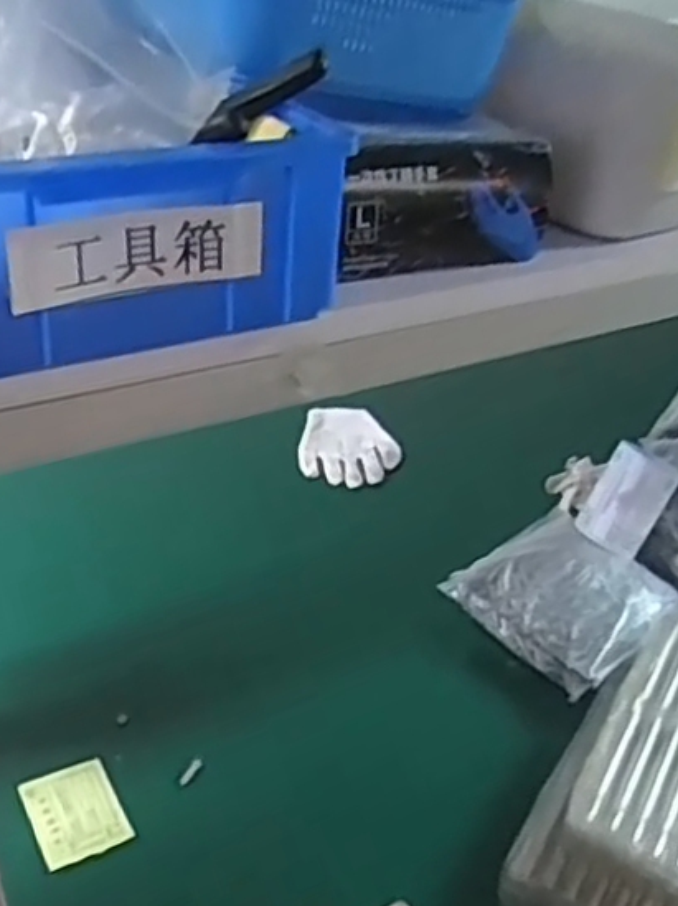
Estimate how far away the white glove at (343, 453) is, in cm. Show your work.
Edge pixels: (296, 453), (403, 453)
True size ≈ 13.6 cm
Size in the image = 403 - 296 = 107 px
Focal length ≈ 1020 px
Depth = focal length × true size / size in the image = 1020 × 13.6 / 107 = 129.6 cm
